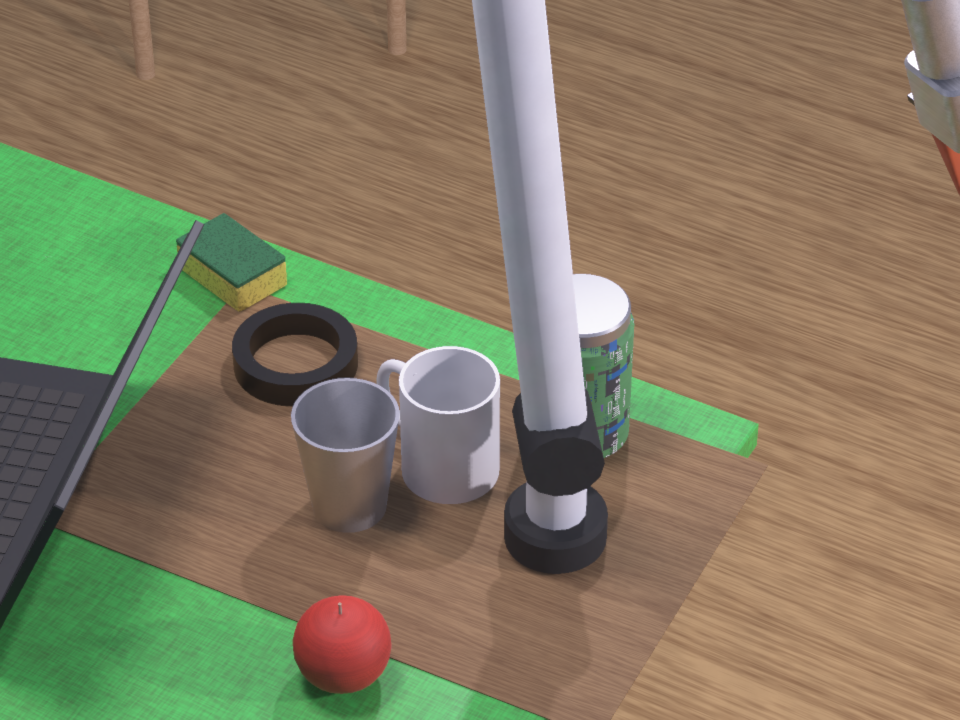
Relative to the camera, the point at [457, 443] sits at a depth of 6.8 feet.
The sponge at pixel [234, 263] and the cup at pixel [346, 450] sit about 1.1 feet from each other.
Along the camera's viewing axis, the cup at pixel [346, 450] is 6.6 feet out.
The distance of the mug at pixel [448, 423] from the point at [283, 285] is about 1.0 feet.
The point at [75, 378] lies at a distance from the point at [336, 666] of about 1.4 feet.
